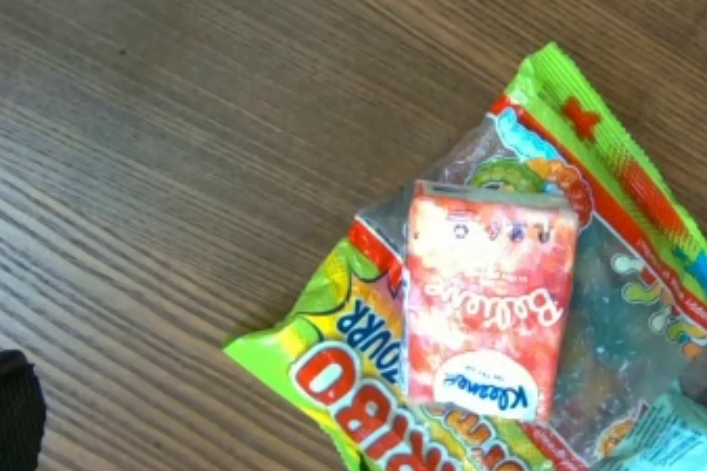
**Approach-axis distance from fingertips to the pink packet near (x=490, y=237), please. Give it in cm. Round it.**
About 11 cm, forward only.

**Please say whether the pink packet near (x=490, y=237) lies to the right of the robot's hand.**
Yes

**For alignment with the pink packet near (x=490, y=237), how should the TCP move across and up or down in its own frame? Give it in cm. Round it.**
Move 3 cm to the right and 5 cm down.

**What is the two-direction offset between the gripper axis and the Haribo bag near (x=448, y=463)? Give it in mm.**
In the end effector's frame, pointing the fingers straight at the Haribo bag near (x=448, y=463) calls for a shift of 25 mm to the right and 145 mm down.

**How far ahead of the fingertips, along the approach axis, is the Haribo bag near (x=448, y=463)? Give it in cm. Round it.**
It's 10 cm.

